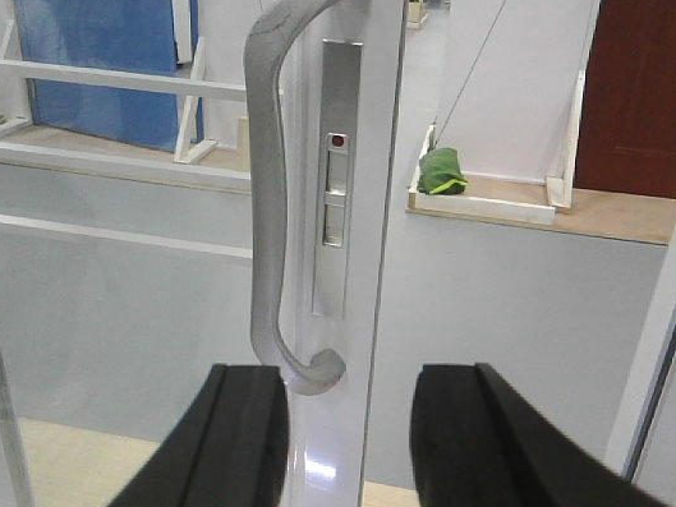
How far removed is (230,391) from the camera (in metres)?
0.10

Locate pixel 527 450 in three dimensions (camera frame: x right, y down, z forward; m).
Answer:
(0.026, 0.027, 0.087)

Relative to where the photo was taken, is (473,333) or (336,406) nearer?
(336,406)

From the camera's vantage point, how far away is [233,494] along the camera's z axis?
0.269ft

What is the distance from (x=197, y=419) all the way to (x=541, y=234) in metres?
2.47

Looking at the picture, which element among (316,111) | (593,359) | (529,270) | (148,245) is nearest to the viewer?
(316,111)

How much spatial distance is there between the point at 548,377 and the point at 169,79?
1.43 meters

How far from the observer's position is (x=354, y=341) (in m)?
0.54

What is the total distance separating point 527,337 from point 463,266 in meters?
0.43

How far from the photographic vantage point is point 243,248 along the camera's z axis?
55.5cm

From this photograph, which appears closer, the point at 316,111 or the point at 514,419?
the point at 514,419

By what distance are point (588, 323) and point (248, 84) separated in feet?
5.68

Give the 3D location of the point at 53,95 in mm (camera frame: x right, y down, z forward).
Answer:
(-227, -127, 512)

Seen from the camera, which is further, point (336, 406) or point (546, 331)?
point (546, 331)

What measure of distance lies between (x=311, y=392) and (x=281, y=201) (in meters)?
0.18

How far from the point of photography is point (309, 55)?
42.7 centimetres

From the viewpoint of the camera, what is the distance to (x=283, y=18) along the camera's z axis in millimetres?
366

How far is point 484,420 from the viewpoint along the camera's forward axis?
0.10 meters

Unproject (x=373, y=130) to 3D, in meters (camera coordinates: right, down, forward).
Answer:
(0.025, -0.087, 0.447)

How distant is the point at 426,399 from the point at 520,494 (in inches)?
0.97

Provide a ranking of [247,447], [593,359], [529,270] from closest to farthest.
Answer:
1. [247,447]
2. [593,359]
3. [529,270]

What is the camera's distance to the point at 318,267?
20.34 inches

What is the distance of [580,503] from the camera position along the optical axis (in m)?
0.07
